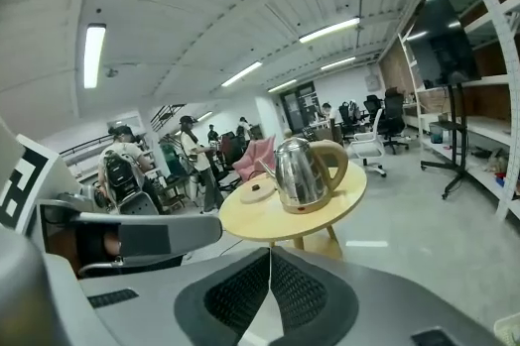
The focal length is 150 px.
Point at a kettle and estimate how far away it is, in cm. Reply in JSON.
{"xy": [306, 183], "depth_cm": 38.1}
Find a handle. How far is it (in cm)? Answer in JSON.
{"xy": [324, 148], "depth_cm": 37.6}
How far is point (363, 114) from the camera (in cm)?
488.6
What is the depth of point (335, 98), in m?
4.897
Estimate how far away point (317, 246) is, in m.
0.774
